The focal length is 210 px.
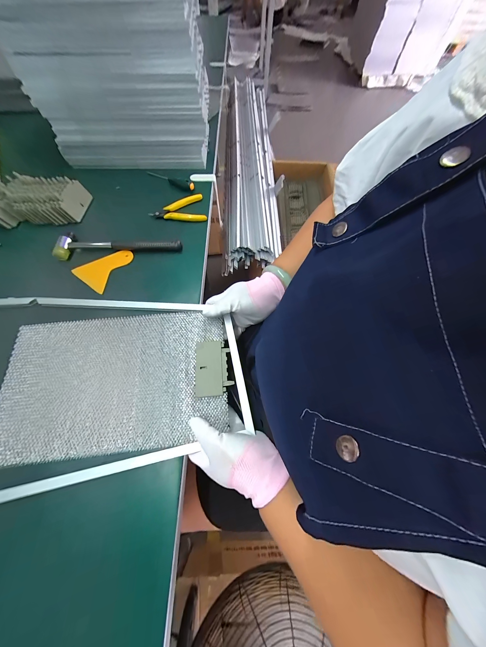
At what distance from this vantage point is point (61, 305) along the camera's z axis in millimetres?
369

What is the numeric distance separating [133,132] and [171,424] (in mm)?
611

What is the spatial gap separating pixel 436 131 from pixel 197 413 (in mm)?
367

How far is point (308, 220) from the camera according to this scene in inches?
14.19

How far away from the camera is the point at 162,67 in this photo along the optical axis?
388 mm

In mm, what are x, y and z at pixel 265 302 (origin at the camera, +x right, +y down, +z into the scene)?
(35, -33, 331)

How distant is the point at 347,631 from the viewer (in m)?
0.18

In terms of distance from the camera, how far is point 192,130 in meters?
0.46

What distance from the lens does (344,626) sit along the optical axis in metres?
0.18

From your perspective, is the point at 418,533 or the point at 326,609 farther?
the point at 326,609

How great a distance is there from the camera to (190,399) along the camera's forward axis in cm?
31.1

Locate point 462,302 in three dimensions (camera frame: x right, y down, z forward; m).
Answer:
(0.128, -0.012, 0.123)

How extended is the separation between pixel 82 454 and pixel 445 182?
45.9 centimetres

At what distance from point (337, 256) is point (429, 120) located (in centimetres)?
10.5

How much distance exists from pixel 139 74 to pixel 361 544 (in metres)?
0.70

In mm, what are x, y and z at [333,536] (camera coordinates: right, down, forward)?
(51, 120, 119)

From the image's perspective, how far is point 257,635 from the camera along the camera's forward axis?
0.45 meters

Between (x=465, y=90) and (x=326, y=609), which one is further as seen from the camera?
(x=326, y=609)

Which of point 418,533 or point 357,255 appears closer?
point 418,533

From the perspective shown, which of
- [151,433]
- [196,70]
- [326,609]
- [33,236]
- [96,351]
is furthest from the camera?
[33,236]

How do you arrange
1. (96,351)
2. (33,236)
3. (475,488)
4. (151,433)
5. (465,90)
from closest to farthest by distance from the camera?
(475,488)
(465,90)
(151,433)
(96,351)
(33,236)

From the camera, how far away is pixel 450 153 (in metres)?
0.14

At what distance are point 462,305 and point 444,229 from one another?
0.170 feet
